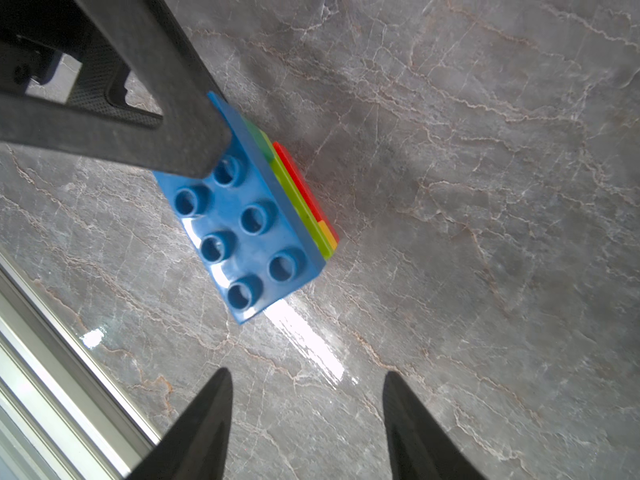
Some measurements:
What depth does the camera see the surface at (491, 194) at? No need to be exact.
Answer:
15 cm
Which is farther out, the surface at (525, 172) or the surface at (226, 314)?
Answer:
the surface at (226, 314)
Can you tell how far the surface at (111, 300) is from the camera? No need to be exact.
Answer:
19 cm
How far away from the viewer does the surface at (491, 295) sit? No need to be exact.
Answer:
16 cm
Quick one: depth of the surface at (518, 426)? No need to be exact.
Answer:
17 cm
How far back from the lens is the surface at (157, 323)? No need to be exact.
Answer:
19 cm
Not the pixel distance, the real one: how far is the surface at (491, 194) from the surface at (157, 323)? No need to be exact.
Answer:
23 cm
